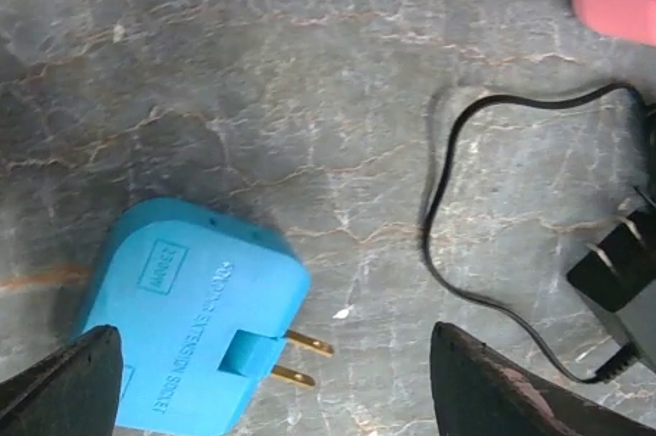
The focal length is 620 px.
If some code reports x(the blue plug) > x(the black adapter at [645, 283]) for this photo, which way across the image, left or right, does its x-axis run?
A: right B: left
B: left
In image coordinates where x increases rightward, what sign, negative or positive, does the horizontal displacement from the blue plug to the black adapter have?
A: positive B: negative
A: positive
